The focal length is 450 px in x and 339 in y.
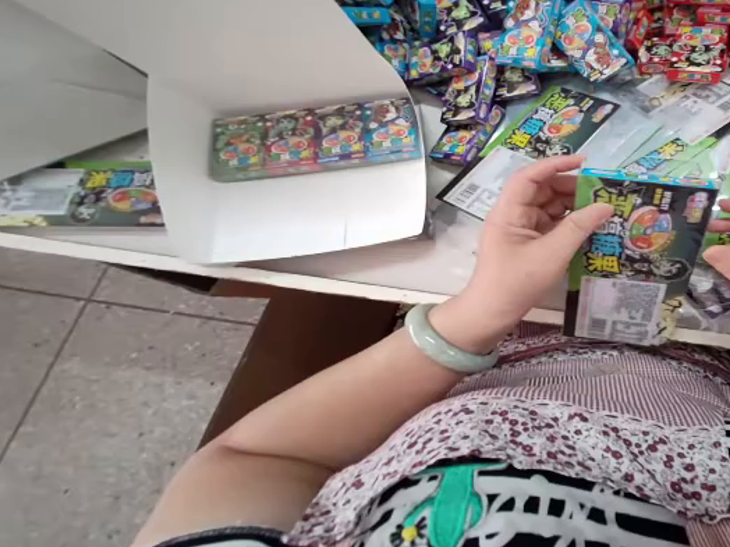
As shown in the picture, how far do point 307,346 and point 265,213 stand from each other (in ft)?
0.97

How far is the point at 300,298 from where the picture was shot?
731 mm

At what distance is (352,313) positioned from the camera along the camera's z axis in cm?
69.4

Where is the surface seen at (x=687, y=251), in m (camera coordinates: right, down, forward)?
(0.186, -0.012, 0.233)

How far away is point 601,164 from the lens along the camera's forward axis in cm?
32.2

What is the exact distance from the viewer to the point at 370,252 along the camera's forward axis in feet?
1.48

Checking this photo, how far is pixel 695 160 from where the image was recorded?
28.3cm

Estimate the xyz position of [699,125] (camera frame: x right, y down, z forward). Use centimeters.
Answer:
(25.2, -15.9, 28.6)

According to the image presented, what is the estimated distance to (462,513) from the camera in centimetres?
18.2

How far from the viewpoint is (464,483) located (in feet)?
0.63

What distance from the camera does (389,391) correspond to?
31.6cm

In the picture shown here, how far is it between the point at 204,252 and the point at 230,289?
1.008ft

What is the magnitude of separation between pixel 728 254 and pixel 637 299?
0.318 ft

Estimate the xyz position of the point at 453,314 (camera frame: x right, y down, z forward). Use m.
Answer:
(0.049, 0.034, 0.288)

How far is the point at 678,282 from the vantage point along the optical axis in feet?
0.83
